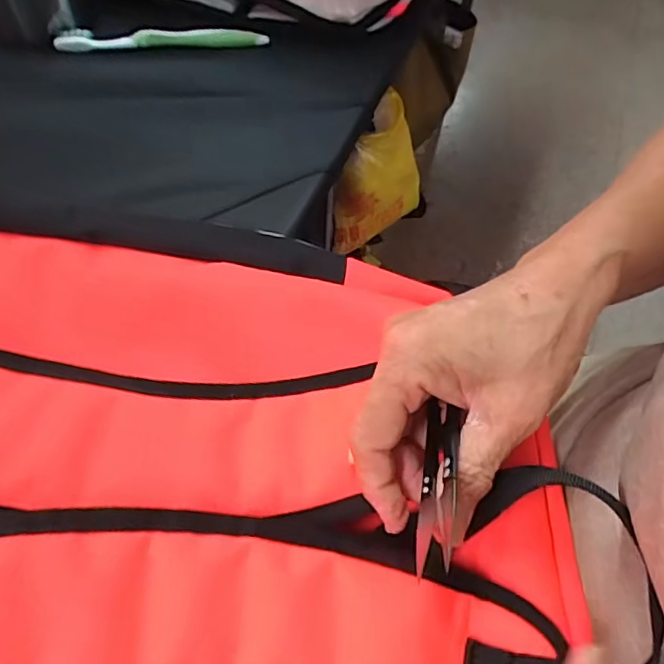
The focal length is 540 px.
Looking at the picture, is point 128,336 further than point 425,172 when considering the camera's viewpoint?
No

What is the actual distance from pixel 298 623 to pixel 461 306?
144 mm

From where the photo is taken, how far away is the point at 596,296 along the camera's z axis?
0.23m

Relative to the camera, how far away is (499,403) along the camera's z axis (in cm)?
21.2

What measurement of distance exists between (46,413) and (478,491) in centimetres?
19.8

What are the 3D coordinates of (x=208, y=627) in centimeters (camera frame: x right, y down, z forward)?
(-4.7, 11.3, 20.5)

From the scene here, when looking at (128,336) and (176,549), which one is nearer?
(176,549)

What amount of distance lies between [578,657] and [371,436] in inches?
4.44

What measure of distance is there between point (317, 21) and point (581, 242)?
37.7cm

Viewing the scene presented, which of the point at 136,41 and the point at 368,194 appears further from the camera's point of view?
the point at 368,194

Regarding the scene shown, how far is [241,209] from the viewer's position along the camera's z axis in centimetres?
38.7

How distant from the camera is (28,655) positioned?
7.14 inches

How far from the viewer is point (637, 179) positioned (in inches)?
10.59

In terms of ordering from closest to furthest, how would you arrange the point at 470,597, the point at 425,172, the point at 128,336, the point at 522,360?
the point at 522,360 → the point at 470,597 → the point at 128,336 → the point at 425,172

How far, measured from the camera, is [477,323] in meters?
0.22

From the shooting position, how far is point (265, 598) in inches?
8.49

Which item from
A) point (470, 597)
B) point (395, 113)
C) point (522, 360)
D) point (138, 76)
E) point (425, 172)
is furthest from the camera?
point (425, 172)

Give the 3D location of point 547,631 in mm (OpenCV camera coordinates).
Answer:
(92, 128, 229)

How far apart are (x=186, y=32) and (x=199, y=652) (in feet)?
1.61

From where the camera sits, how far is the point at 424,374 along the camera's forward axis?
0.21m

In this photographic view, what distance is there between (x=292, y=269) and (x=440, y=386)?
0.14 meters

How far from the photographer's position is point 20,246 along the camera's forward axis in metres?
0.32

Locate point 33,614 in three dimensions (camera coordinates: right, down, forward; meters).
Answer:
(-0.104, 0.099, 0.187)
